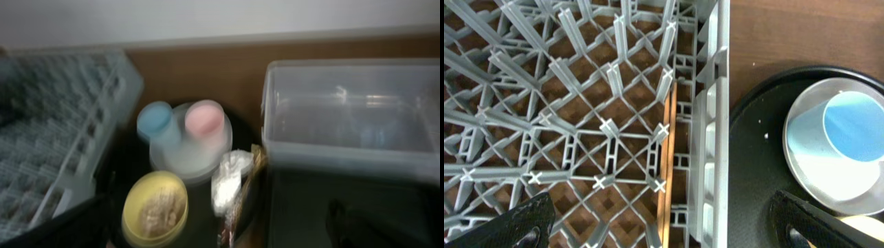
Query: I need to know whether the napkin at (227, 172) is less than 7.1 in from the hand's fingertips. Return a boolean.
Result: false
